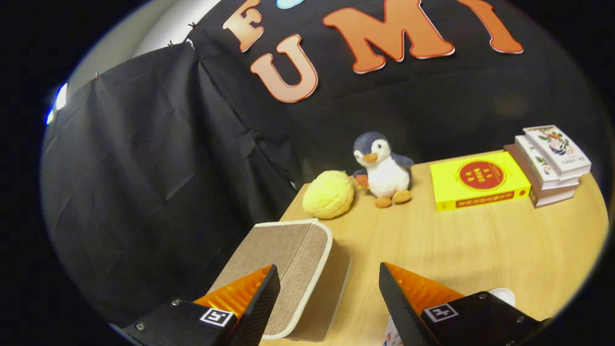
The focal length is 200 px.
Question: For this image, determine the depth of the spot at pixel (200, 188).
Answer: 87.5 centimeters.

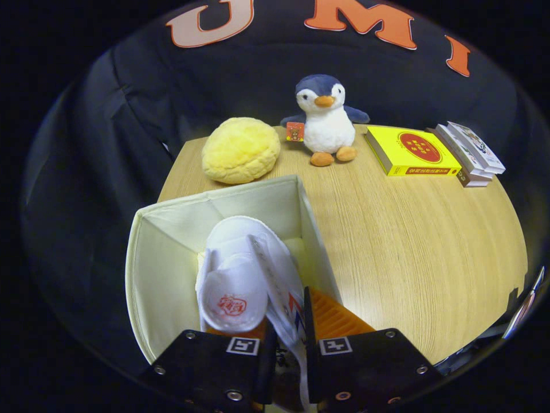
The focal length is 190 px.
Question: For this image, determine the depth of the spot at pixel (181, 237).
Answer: 24.2 centimeters.

